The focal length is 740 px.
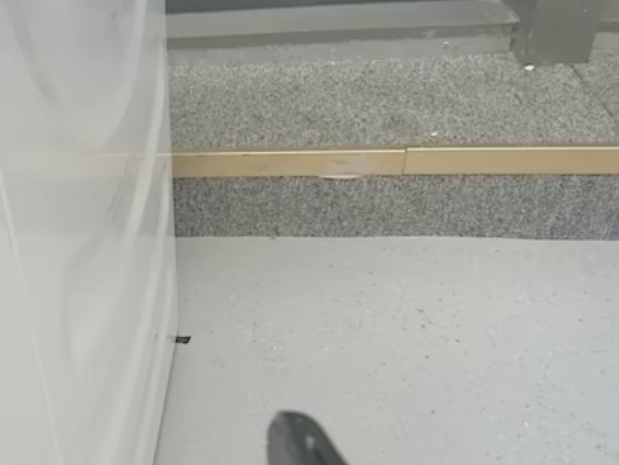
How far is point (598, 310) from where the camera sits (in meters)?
0.865

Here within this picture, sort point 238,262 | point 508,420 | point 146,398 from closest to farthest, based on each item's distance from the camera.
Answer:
point 146,398
point 508,420
point 238,262

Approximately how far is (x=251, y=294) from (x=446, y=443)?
0.895ft

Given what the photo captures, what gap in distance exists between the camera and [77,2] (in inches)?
12.51

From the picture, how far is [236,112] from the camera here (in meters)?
0.964

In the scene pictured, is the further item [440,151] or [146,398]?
[440,151]

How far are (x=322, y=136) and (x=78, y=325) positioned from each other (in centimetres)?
62.2

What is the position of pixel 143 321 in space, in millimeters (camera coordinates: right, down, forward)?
(-118, 63, 525)

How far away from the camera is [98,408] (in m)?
0.383

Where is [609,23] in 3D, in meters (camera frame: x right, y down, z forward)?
(0.373, -0.264, 1.111)

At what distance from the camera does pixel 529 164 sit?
0.923 m

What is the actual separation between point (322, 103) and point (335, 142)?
0.090 m

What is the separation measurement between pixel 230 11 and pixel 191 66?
0.113 metres

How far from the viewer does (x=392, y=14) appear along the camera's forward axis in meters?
1.116

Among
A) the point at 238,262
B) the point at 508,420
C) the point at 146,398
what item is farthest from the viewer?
the point at 238,262

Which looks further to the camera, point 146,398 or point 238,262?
point 238,262

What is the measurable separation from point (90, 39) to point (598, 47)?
90.1cm

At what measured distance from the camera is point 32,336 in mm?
262

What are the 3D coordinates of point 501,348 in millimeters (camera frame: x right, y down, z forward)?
(186, 118, 803)

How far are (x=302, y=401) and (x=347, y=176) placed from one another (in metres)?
0.302

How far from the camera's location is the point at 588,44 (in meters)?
1.072

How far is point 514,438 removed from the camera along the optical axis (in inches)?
27.56
